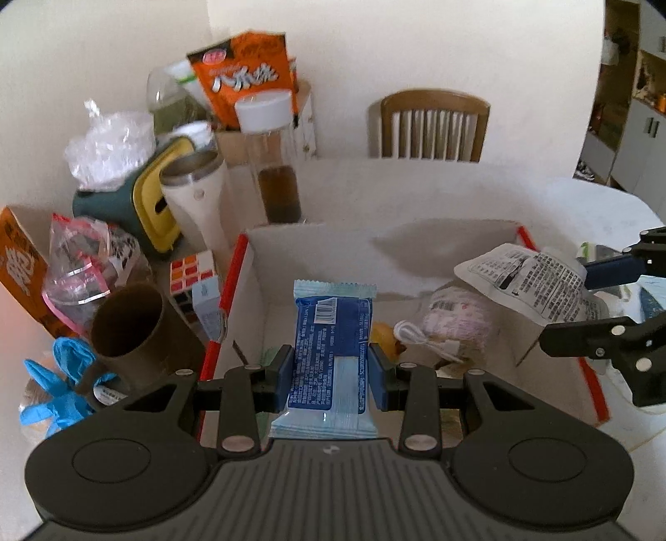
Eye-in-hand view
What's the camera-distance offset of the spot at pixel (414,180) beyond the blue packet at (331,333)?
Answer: 37.7 cm
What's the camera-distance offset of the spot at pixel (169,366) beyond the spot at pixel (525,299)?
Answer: 9.0 cm
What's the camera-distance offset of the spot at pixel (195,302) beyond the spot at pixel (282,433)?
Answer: 14.7 cm
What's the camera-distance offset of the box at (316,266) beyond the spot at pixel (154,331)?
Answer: 9.6 cm
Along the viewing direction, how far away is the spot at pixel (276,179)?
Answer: 38.5 cm
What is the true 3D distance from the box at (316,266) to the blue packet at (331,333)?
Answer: 16.0 cm
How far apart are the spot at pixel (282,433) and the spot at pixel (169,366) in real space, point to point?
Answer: 16.4 cm
